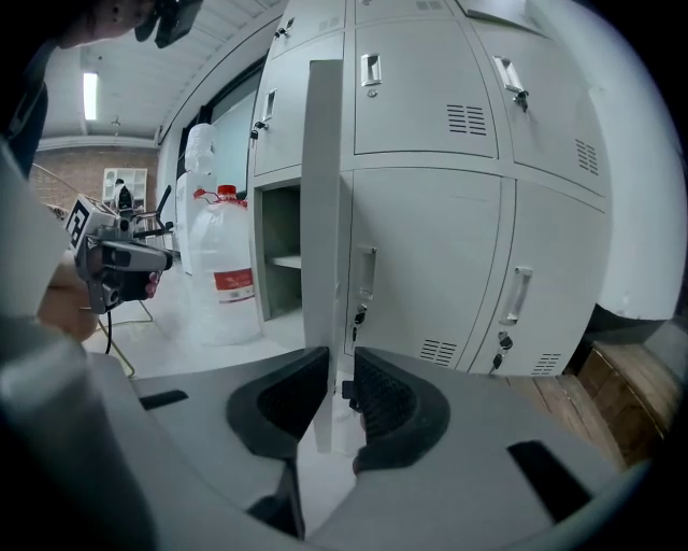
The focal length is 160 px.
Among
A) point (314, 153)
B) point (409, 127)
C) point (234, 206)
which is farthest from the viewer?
point (234, 206)

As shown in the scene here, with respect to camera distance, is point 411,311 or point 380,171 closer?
point 380,171

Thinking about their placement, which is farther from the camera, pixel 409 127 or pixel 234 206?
pixel 234 206

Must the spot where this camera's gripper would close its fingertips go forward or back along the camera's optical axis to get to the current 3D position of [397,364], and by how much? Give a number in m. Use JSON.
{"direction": "back", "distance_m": 0.022}

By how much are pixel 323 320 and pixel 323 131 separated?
131mm

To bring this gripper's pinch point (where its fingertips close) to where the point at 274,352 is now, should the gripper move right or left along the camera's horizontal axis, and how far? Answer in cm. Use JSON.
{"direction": "left", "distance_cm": 20.7}

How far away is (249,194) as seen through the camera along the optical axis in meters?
0.407

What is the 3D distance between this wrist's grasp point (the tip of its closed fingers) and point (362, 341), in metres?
0.291

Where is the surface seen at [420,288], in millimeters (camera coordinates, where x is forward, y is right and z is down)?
(288, 149, 34)

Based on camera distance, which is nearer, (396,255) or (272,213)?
(396,255)

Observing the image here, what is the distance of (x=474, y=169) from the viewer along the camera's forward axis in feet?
0.662

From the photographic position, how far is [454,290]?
26.3 centimetres

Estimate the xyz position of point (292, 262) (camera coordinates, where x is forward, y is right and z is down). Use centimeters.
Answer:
(47.3, -14.7, -2.7)

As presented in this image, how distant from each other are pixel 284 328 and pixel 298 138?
54.7cm

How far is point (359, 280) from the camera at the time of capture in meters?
0.336

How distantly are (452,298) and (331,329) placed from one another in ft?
0.860

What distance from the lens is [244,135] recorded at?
1.309m

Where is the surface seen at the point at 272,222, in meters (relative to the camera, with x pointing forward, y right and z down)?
(0.491, -0.225, -0.158)

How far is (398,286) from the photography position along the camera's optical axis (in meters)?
0.305

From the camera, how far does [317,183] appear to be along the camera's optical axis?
0.318 ft

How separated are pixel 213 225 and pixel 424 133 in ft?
1.800

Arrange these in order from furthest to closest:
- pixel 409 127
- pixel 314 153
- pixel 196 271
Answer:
pixel 196 271
pixel 409 127
pixel 314 153

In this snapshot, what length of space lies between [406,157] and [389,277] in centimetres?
22.4

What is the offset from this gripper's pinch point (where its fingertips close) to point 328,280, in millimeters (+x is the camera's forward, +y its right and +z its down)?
(2, -2, -47)

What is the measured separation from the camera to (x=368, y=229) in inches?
11.98

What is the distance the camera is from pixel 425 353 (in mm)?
310

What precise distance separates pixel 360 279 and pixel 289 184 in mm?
296
